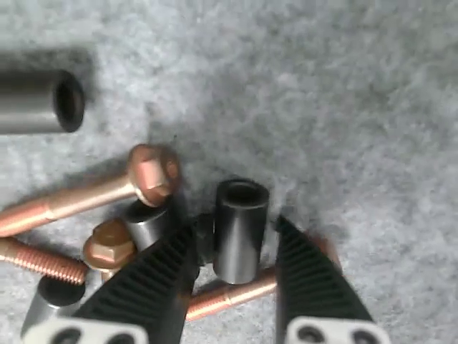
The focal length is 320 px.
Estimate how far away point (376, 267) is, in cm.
13.7
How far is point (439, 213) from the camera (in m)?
0.123
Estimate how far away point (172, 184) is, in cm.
10.3
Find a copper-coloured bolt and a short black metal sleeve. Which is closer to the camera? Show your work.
Copper-coloured bolt: at (51, 264), depth ~ 12.8 cm
Short black metal sleeve: at (242, 200), depth ~ 10.7 cm
Depths: 10.7 < 12.8
Answer: short black metal sleeve
